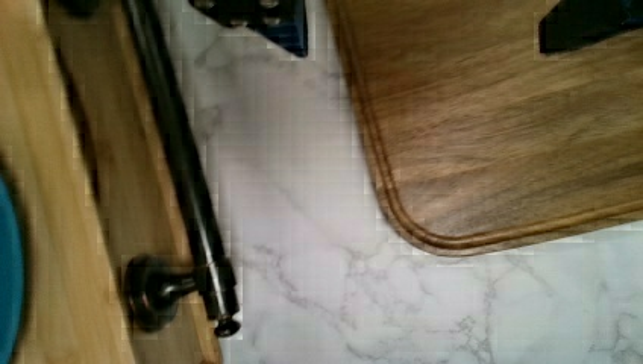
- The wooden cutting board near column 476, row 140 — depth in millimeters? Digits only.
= 356
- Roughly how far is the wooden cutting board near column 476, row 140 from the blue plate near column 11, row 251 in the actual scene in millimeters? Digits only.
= 307
